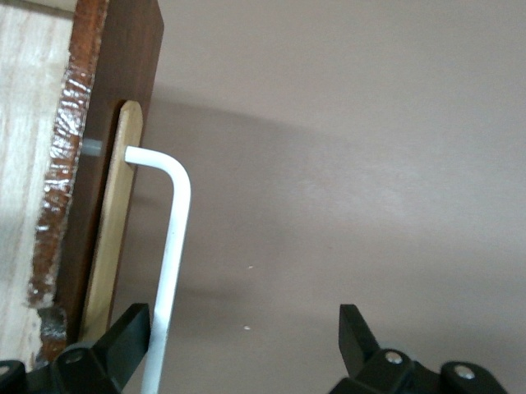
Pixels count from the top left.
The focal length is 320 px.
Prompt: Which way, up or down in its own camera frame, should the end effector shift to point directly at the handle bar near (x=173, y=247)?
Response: up

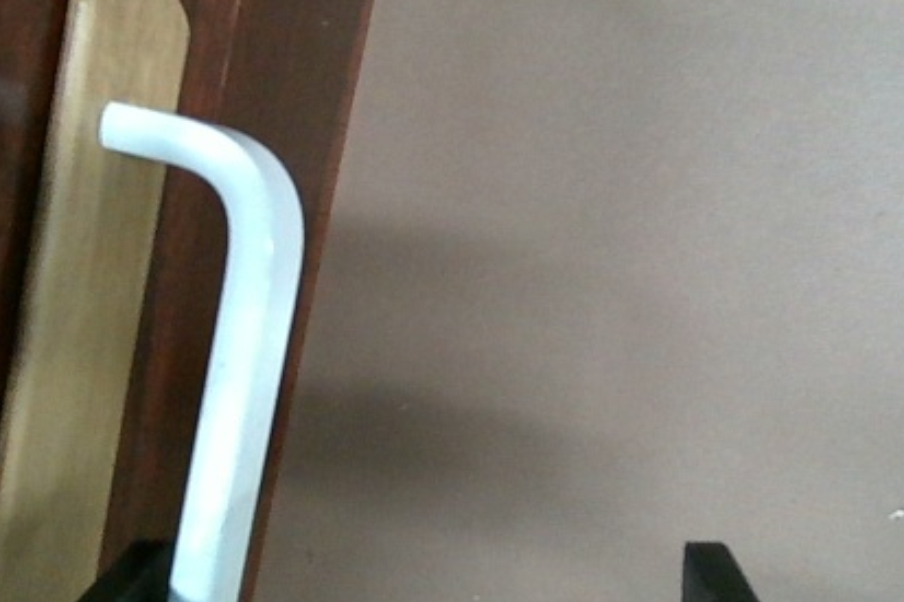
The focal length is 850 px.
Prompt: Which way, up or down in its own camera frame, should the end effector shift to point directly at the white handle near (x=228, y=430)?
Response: up

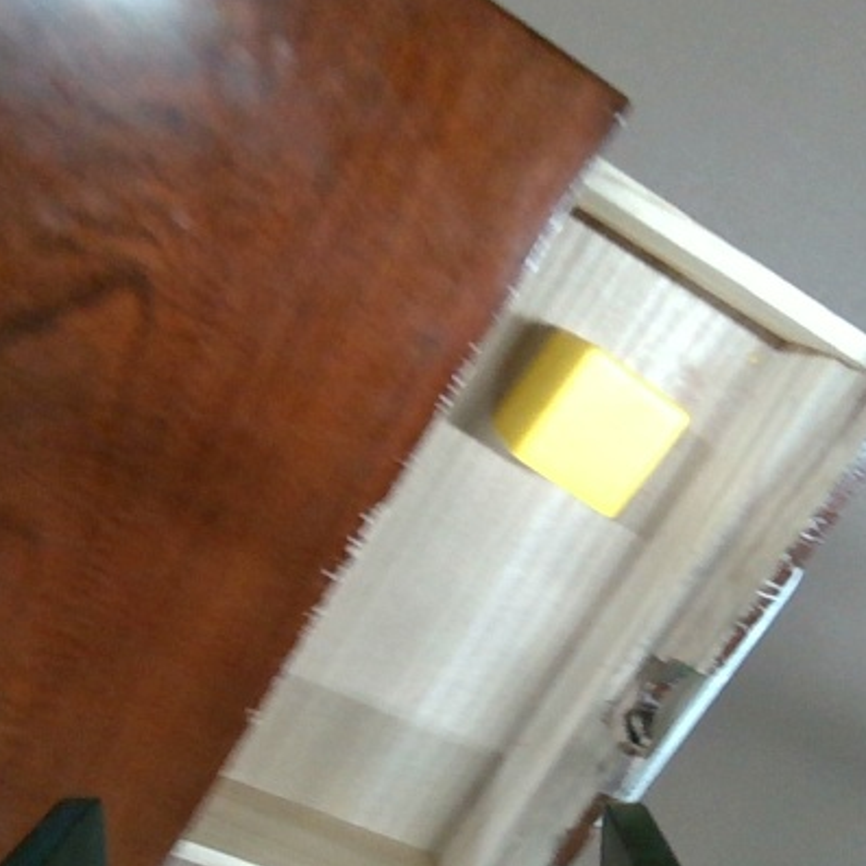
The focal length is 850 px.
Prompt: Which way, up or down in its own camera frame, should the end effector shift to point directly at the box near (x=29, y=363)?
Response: up

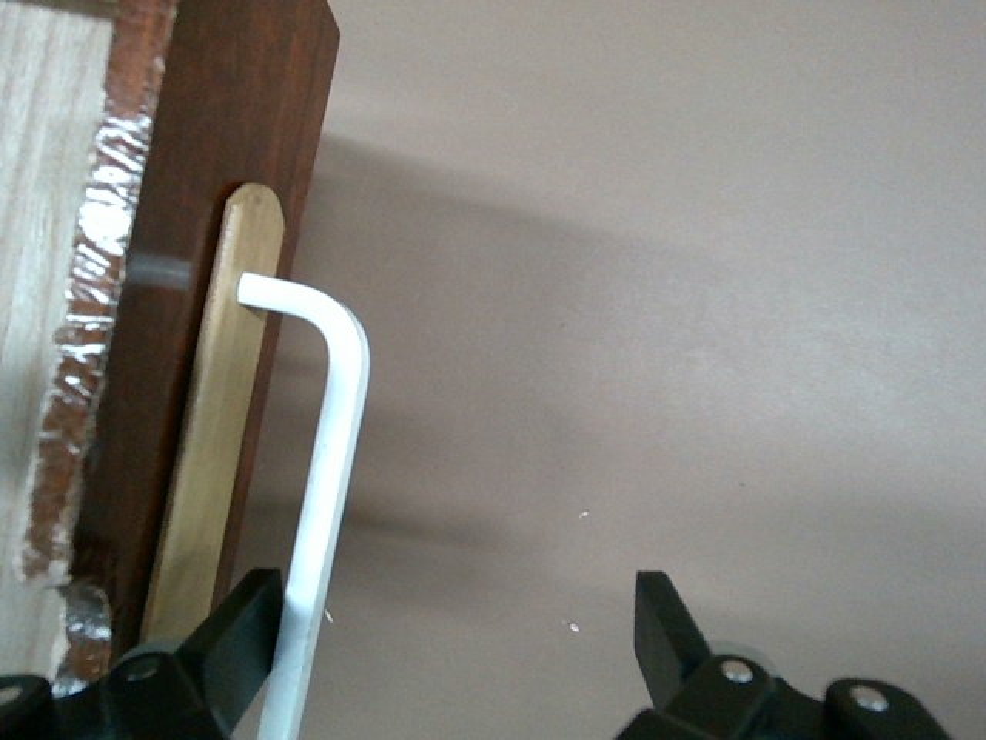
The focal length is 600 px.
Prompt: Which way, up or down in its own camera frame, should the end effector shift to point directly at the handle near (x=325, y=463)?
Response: up

